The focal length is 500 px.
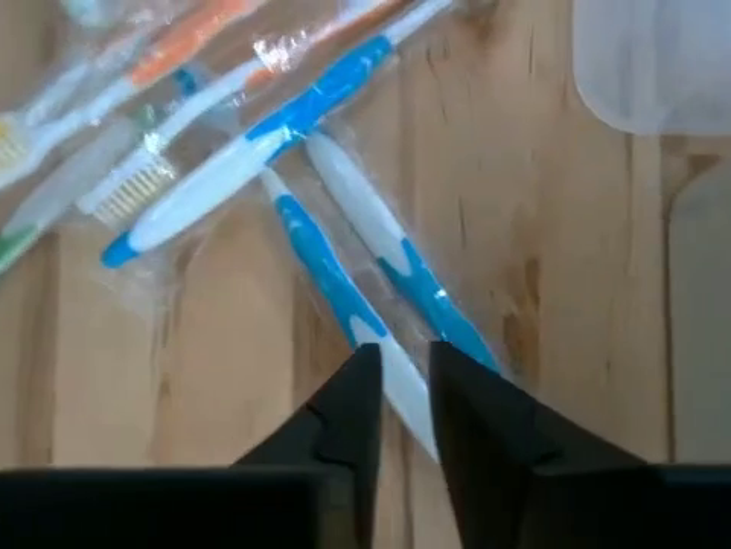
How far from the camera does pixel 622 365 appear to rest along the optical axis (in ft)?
0.555

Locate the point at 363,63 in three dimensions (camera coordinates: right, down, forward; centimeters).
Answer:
(-0.1, -7.3, 17.0)

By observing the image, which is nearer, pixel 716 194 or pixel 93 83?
pixel 716 194

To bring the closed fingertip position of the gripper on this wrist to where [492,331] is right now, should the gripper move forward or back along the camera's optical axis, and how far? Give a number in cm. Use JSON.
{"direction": "forward", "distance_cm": 6.2}

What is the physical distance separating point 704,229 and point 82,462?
0.223m

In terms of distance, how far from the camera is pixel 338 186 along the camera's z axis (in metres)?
0.172

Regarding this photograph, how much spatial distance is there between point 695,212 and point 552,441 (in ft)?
0.442

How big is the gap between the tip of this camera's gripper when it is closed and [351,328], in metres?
0.059

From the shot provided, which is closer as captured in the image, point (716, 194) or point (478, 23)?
point (716, 194)

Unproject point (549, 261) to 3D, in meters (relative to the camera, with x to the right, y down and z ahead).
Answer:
(0.064, -0.004, 0.172)

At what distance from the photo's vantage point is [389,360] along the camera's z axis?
166mm

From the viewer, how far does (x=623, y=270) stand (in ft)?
0.559

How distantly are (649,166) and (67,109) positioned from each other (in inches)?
8.08

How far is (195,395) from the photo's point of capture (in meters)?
0.175

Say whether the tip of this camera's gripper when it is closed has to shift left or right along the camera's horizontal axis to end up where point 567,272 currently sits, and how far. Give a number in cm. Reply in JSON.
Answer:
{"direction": "right", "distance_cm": 6.0}

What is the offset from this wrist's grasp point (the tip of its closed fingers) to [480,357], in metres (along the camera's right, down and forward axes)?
(0.029, 0.010, 0.059)

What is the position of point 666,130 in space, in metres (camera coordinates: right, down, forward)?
(0.105, -0.050, 0.172)

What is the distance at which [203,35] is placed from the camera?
17.3 centimetres

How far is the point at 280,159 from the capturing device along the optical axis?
17.6 cm

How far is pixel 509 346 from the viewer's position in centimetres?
17.1

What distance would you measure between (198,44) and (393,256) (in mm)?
102

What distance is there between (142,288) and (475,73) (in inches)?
5.60

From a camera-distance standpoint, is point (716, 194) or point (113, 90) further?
point (113, 90)

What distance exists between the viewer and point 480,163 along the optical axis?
0.174 meters

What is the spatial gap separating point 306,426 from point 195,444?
126 millimetres
